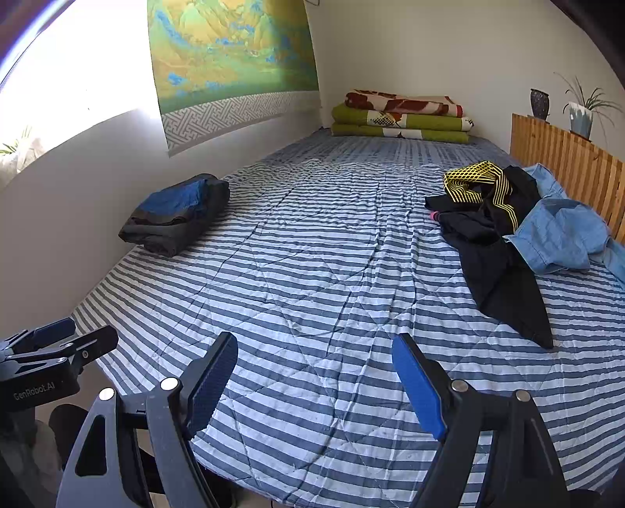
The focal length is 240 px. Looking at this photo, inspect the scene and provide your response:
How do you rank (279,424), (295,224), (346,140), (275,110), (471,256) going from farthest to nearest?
(346,140), (275,110), (295,224), (471,256), (279,424)

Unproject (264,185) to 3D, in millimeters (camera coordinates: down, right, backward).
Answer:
(-286, -166, -768)

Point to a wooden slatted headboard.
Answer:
(566,168)

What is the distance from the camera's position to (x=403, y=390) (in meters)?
0.221

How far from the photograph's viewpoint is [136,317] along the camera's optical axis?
0.370 meters

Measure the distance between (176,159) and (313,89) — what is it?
136.0cm

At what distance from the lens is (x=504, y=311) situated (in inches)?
10.10

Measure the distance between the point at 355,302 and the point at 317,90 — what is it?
1904 mm

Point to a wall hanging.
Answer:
(229,59)

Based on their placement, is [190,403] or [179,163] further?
[179,163]

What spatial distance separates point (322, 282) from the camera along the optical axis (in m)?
0.373

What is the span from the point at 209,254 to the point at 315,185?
1.228ft

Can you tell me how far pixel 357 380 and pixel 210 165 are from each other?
935mm

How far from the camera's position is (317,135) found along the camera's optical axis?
1.562 meters

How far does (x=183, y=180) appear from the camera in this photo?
73.2 cm

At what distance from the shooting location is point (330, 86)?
1.525 m

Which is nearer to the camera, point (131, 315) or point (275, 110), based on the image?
point (131, 315)

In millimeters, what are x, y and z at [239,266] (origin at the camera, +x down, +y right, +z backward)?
(-7, -138, -434)

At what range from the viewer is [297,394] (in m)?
0.241

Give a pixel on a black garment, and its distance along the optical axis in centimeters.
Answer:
(497,257), 30.8 centimeters
